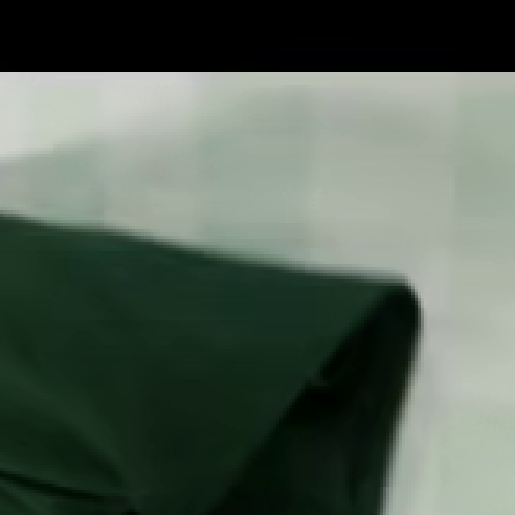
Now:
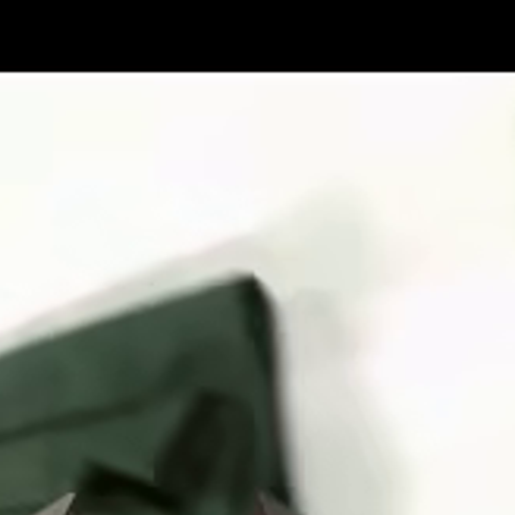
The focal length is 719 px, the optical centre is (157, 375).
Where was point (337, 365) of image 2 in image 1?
[486, 370]
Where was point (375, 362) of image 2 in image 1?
out of view
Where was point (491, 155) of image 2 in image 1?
out of view
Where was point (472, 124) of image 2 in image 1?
out of view
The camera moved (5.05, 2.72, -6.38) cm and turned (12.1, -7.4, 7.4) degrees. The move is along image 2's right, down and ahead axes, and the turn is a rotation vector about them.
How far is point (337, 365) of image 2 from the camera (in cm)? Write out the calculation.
Same point in image 1: (486, 370)
Lens distortion: small
Corrected for the turn = (486, 370) rotated by (-12.1, 7.4, -7.4) degrees = (619, 476)
Disparity in x = 619 - 337 = 282 px
Pixels from centre = 619 - 157 = 462 px
Depth = (focal length * move right - pixels from centre * move ahead) / disparity = (719 * 5.05 - 462 * (-6.38)) / 282 = (3630.95 - (-2947.56)) / 282 = 6578.51 / 282 = 23.3 cm
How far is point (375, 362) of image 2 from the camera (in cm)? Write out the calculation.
Same point in image 1: out of view, so can't triangulate
Depth by eye ≈ 22.4 cm
